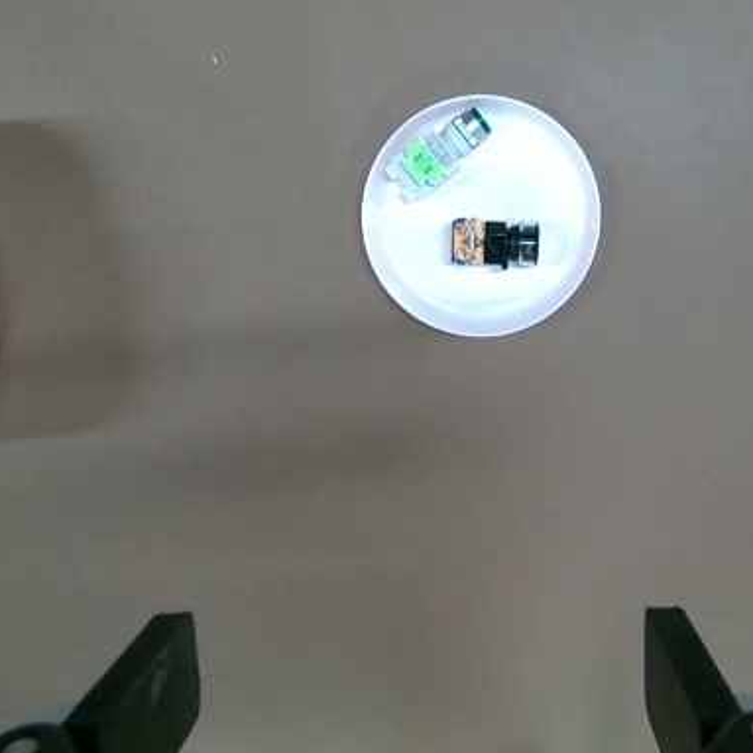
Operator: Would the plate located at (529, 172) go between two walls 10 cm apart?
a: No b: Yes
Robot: a
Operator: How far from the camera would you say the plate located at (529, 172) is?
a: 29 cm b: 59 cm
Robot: b
